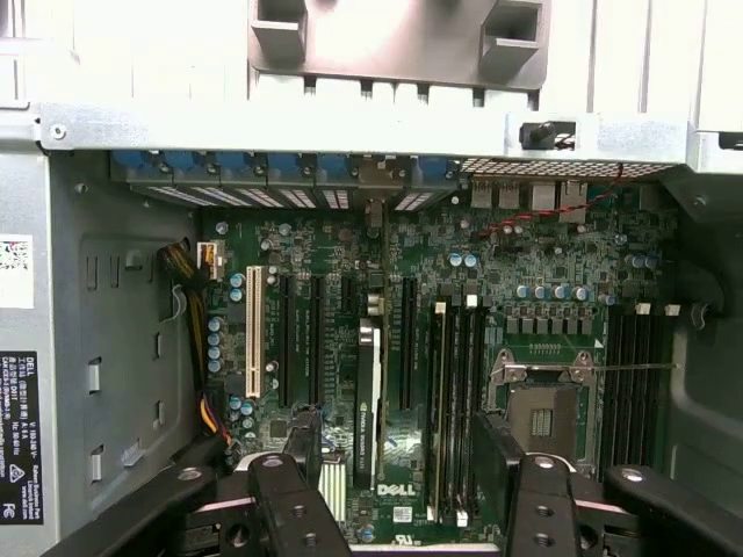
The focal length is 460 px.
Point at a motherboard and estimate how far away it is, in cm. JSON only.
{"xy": [398, 319], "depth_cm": 30.8}
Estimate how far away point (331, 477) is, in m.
0.311
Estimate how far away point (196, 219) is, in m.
0.298
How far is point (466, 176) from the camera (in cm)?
27.5
